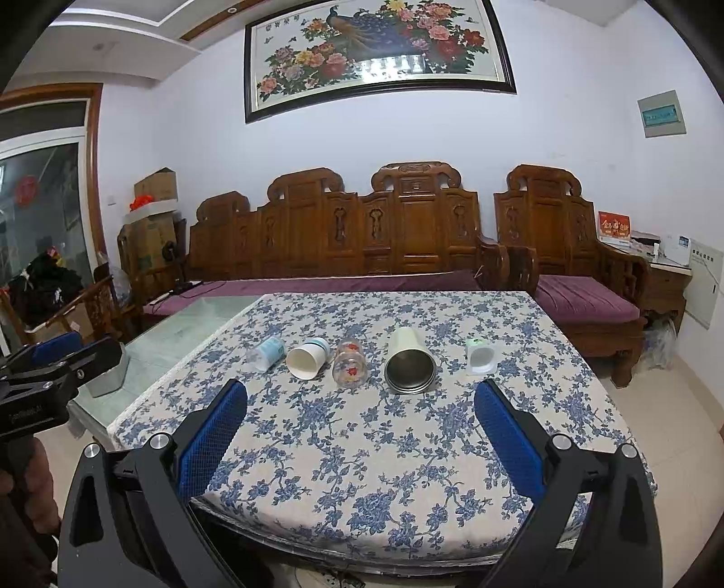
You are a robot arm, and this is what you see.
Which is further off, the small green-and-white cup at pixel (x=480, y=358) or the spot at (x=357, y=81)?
spot at (x=357, y=81)
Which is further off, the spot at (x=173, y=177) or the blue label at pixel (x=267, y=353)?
spot at (x=173, y=177)
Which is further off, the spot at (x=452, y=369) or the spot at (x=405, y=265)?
spot at (x=405, y=265)
